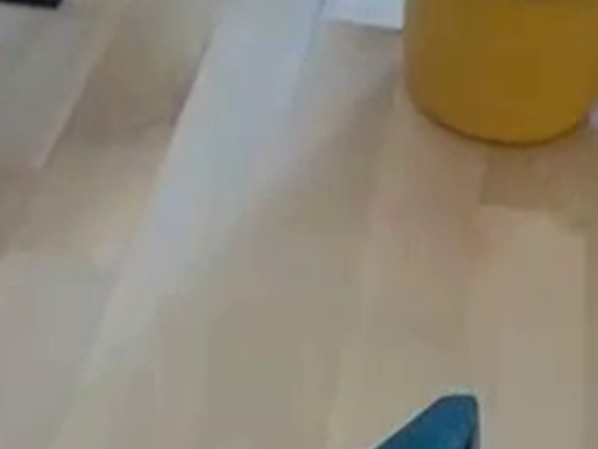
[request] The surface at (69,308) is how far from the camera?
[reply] Depth: 0.419 meters.
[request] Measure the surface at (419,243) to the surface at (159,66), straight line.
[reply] Somewhere around 0.165 meters.
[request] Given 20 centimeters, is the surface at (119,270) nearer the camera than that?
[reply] no
